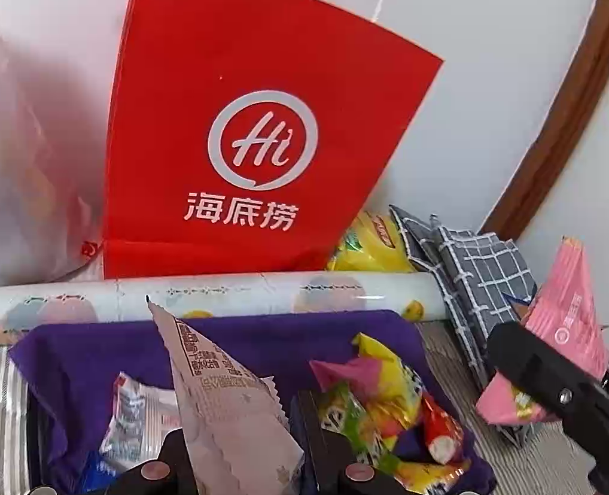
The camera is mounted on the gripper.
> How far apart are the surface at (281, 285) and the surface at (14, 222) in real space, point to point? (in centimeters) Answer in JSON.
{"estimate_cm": 22.3}
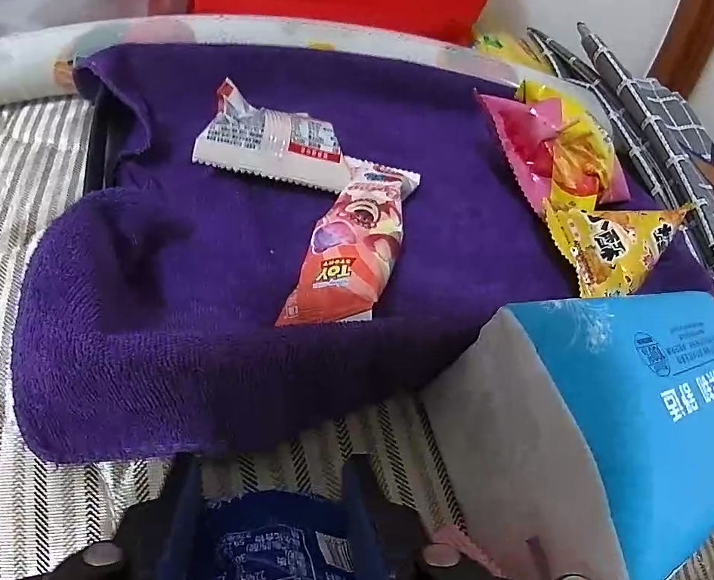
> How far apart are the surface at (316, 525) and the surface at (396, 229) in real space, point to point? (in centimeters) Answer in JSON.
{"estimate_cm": 11.0}
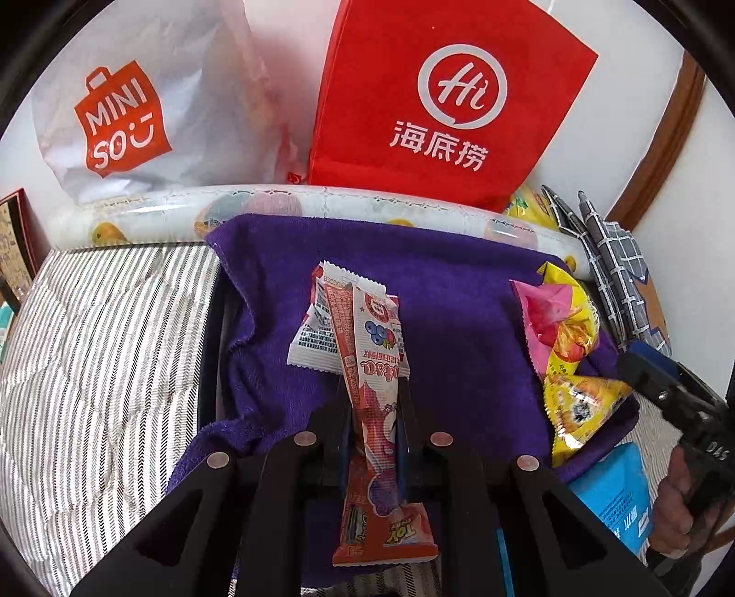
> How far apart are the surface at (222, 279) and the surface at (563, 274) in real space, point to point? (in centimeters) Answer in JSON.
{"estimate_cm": 24.6}
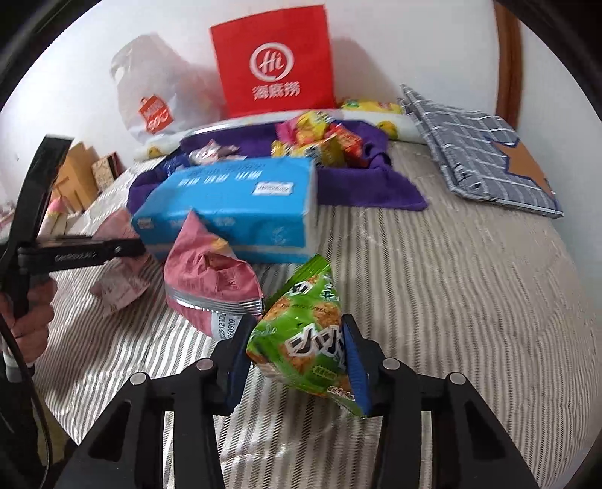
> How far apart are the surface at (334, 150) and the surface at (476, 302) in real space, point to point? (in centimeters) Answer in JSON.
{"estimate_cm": 19.5}
